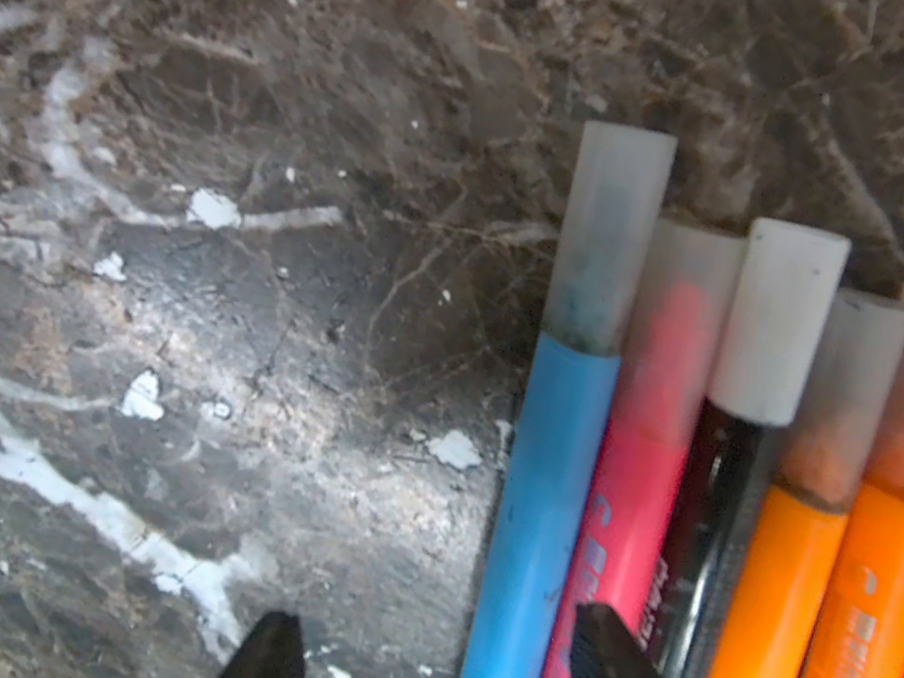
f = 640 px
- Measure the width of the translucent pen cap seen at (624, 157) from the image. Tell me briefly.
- The breadth of the translucent pen cap seen at (624, 157) is about 1.6 cm.
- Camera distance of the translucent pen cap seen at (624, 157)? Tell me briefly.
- The camera sees the translucent pen cap seen at (624, 157) at a depth of 11.1 cm.
